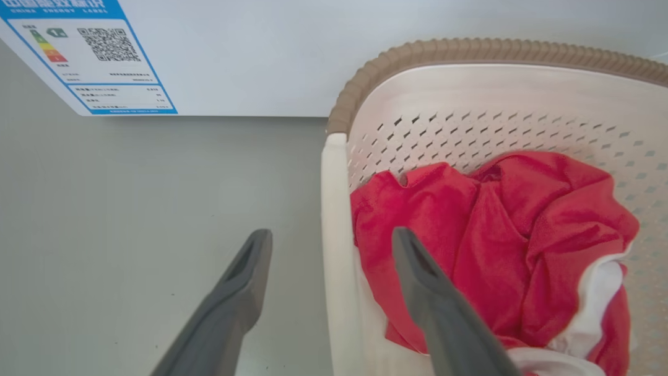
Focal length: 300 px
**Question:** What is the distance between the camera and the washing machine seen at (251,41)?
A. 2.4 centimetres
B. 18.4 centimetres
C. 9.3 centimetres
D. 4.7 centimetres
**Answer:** B

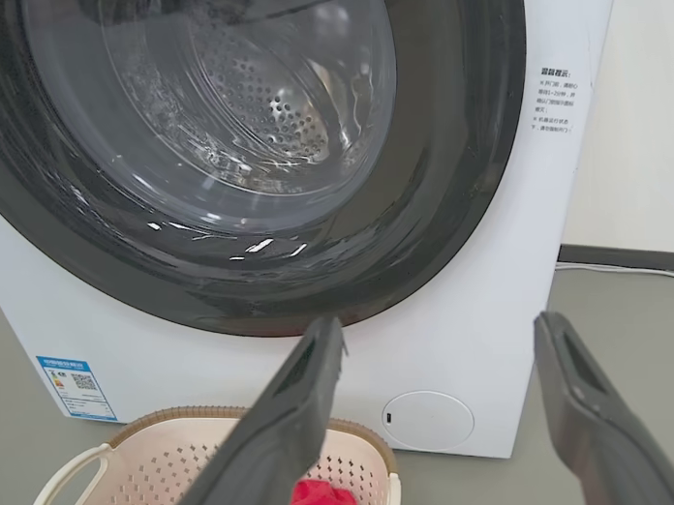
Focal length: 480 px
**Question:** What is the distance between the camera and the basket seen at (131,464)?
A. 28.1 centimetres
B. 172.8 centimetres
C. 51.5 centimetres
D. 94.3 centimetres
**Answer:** C

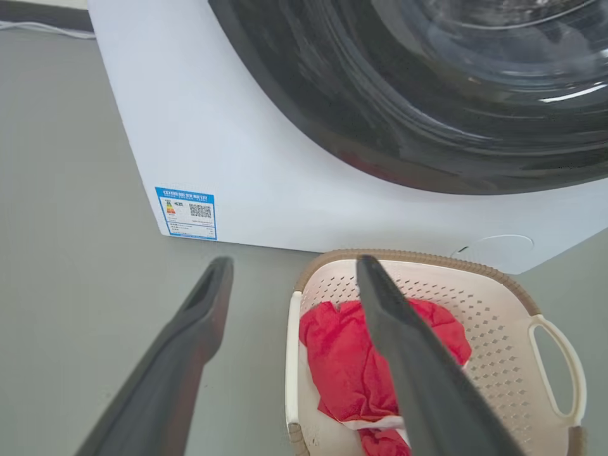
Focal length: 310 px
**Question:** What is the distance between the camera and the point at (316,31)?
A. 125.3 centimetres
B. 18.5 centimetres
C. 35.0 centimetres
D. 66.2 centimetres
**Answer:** B

